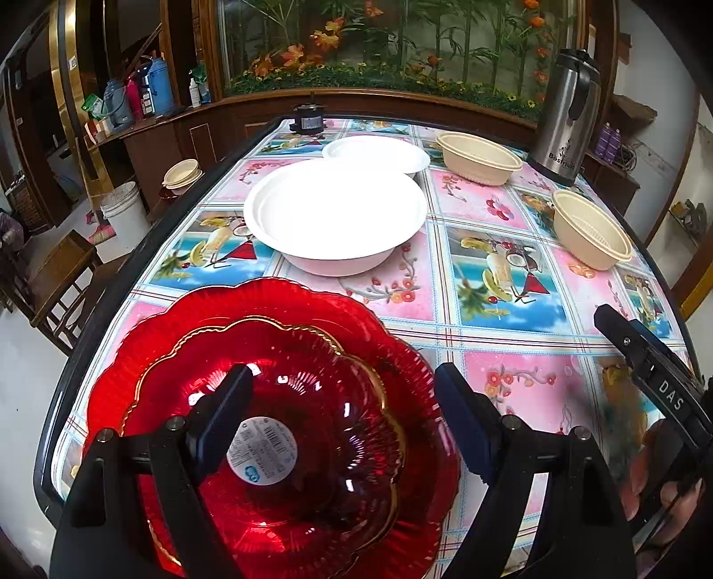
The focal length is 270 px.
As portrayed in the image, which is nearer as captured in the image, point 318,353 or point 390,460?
point 390,460

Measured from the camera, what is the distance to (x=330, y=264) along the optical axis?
7.68 inches

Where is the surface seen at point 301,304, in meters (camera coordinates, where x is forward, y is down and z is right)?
(0.162, 0.008, -0.025)

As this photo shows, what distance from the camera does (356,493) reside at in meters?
0.107

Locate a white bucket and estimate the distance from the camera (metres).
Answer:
(124,209), 1.247 metres

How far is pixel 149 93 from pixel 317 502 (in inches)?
71.68

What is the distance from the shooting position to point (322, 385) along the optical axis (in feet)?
0.494

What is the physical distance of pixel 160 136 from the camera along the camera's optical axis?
1005mm

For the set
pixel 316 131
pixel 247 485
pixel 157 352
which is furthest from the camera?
pixel 316 131

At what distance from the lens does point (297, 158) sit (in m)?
0.392

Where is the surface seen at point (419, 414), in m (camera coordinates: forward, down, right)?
(0.119, 0.059, 0.037)

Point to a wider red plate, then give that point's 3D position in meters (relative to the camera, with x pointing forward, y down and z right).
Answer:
(147, 339), at (0.141, 0.030, -0.125)

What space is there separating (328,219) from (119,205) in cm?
171.9

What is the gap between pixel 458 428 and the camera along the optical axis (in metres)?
0.082

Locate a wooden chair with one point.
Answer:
(62,276)

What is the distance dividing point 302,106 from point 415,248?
0.418 m

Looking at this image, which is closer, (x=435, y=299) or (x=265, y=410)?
(x=265, y=410)

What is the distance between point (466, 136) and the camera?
39.2cm

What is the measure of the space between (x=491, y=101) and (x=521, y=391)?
1.380 m

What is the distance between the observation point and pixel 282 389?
6.29 inches
